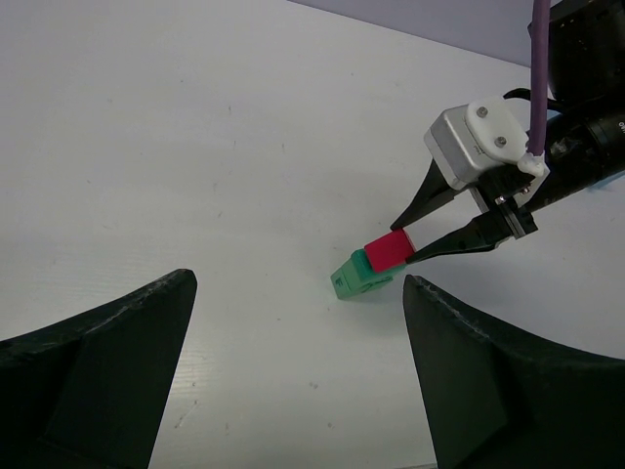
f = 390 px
(1) How wide is the red block located at (387, 253) from the gripper's point of view?
Solution: About 4.3 cm
(2) How far off is the small light green notched block located at (354, 278) from whoever took this picture?
Solution: About 39.9 cm
